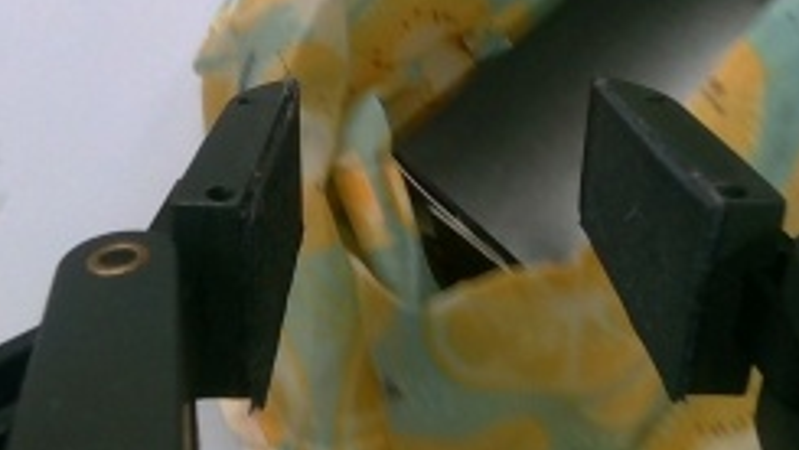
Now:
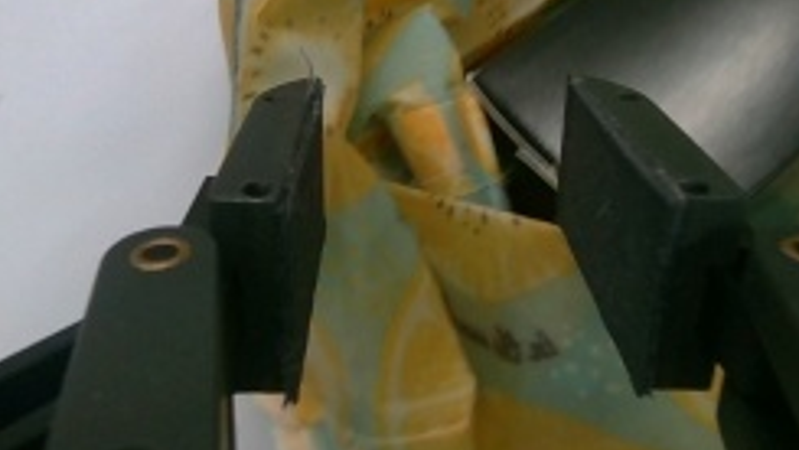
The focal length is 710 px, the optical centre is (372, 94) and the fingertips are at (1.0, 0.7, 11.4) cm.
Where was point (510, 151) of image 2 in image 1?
[429, 211]
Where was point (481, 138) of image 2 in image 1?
[402, 202]
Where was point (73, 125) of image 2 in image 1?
[71, 216]
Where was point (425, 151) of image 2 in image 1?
[359, 208]
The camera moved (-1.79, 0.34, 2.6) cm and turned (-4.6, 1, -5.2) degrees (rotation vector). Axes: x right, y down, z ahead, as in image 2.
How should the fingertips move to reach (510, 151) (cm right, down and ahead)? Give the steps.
Same point in image 1: (429, 211)
Lens distortion: small
Corrected for the turn = (429, 211) rotated by (4.6, -1, 5.2) degrees = (408, 157)
Disparity in x = 408 - 510 = -102 px
Pixels from centre = 408 - 372 = 36 px
Depth = (focal length × move right - pixels from centre × move ahead) / disparity = (710 × (-1.79) - 36 × 2.6) / (-102) = (-1270.9 - 93.6) / (-102) = -1364.5 / (-102) = 13.4 cm
Right of the camera = (x - centre x) × depth / focal length = (510 - 372) × 13.4 / 710 = 2.6 cm
Down from the camera = (y - centre y) × depth / focal length = (151 - 94) × 13.4 / 710 = 1.1 cm
From the fingertips = (right, down, depth) - fingertips = (2.6, 1.1, 13.4) - (1.0, 0.7, 11.4) = (1.6, 0.4, 2.0) cm
Between the fingers? no
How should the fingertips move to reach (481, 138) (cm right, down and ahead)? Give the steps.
Same point in image 1: (402, 202)
Lens distortion: small
Corrected for the turn = (402, 202) rotated by (4.6, -1, 5.2) degrees = (382, 146)
Disparity in x = 382 - 481 = -99 px
Pixels from centre = 382 - 372 = 10 px
Depth = (focal length × move right - pixels from centre × move ahead) / disparity = (710 × (-1.79) - 10 × 2.6) / (-99) = (-1270.9 - 26) / (-99) = -1296.9 / (-99) = 13.1 cm
Right of the camera = (x - centre x) × depth / focal length = (481 - 372) × 13.1 / 710 = 2.0 cm
Down from the camera = (y - centre y) × depth / focal length = (138 - 94) × 13.1 / 710 = 0.8 cm
From the fingertips = (right, down, depth) - fingertips = (2.0, 0.8, 13.1) - (1.0, 0.7, 11.4) = (1.0, 0.1, 1.7) cm
Between the fingers? no
